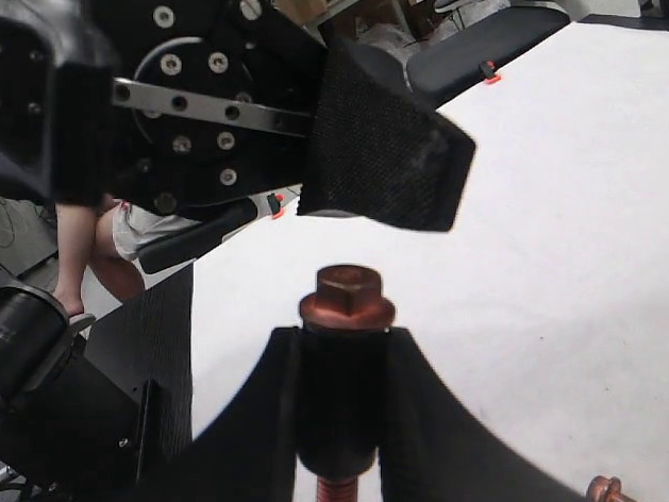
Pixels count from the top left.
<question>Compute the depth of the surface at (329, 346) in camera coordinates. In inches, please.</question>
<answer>4.1 in</answer>
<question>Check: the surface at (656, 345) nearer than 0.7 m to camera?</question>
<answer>Yes</answer>
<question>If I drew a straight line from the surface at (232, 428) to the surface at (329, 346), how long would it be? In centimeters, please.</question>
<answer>2.8 cm</answer>
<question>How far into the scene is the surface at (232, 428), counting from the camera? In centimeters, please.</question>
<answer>8.3 cm</answer>
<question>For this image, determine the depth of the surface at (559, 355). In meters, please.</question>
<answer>0.318 m</answer>
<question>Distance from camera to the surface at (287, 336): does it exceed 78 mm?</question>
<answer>Yes</answer>
